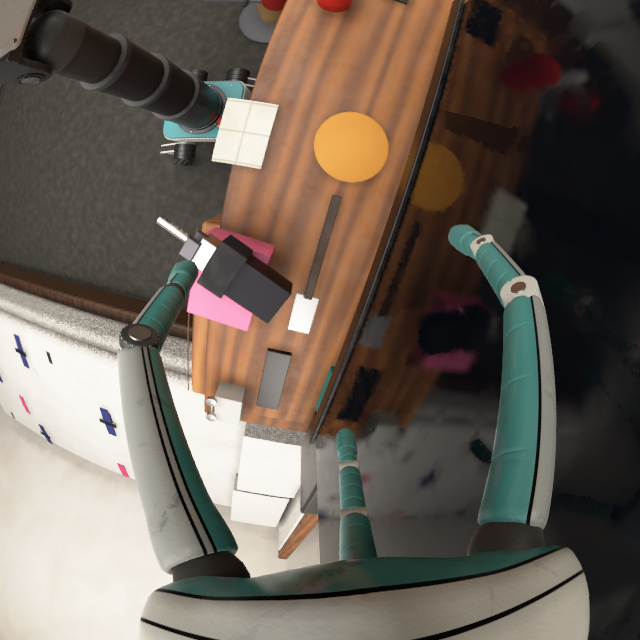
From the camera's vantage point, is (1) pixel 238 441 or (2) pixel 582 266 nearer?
(2) pixel 582 266

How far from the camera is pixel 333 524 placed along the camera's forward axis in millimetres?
353

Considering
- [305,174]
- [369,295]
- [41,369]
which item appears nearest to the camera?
[369,295]

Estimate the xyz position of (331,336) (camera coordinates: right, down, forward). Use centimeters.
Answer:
(2.6, 3.8, 64.6)

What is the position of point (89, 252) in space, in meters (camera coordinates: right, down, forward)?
(-1.435, -0.420, 1.317)

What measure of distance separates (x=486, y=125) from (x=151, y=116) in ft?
5.13

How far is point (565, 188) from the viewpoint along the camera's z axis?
0.366ft

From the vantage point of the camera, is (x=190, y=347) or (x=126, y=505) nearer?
(x=190, y=347)

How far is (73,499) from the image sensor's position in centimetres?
125.4

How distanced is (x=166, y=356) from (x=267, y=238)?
946mm

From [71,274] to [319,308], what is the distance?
185.5cm

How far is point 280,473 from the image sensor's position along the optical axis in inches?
47.99

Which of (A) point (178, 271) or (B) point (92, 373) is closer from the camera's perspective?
(A) point (178, 271)

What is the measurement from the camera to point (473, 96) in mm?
211

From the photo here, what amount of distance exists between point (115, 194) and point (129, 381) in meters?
1.71

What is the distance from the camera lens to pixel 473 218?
211 mm

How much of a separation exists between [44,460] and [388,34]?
317.4cm

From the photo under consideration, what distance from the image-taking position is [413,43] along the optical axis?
0.34 metres

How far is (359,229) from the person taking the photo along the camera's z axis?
0.53m

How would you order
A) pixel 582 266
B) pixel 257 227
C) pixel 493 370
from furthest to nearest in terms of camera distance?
pixel 257 227
pixel 493 370
pixel 582 266

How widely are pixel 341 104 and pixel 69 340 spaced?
1508 millimetres

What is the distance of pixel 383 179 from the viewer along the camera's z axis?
485 millimetres

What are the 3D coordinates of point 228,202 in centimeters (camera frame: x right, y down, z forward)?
(-17.7, -22.7, 49.5)
